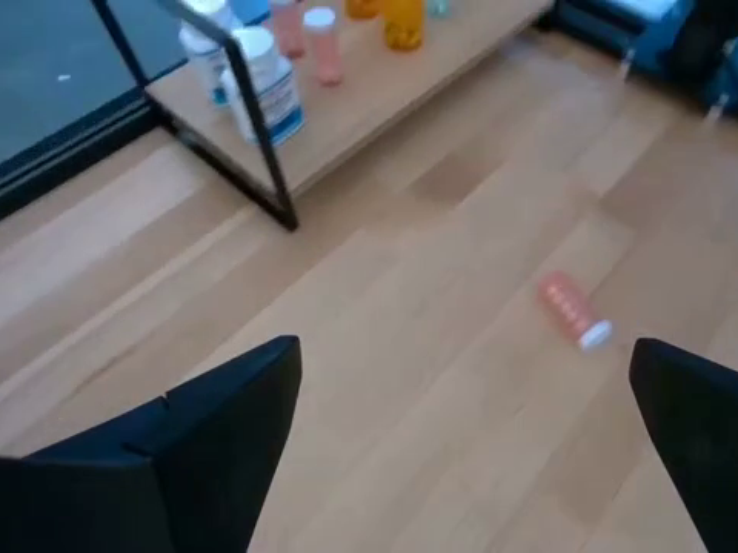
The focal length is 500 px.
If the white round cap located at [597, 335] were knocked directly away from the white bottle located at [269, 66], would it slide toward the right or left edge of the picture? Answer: right
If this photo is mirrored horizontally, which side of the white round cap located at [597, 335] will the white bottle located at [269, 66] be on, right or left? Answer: right
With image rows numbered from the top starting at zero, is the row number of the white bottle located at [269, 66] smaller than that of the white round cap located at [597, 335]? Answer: yes
